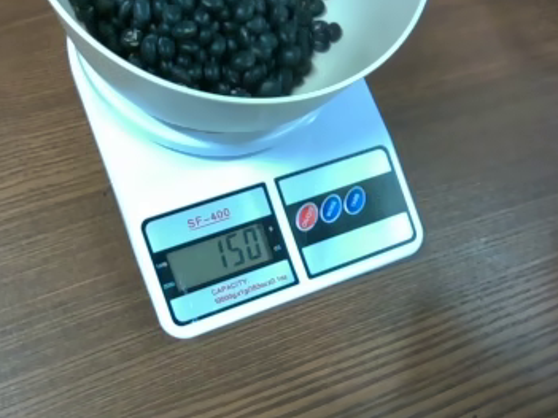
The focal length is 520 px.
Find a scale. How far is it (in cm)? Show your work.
Pixel: (269, 215)
Edge pixels: (115, 194), (374, 103)
Apparent span = √((374 − 115)² + (194 − 103)²) = 275 px
True span ≈ 15.0 cm
Depth = focal length × true span ÷ apparent span = 520 × 15.0 ÷ 275 = 28.4 cm
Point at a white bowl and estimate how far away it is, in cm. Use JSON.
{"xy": [375, 5], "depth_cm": 24.2}
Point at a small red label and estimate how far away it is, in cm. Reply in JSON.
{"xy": [309, 210], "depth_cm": 27.1}
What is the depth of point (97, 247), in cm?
27.0
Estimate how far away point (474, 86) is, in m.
0.327
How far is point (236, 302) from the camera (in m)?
0.260
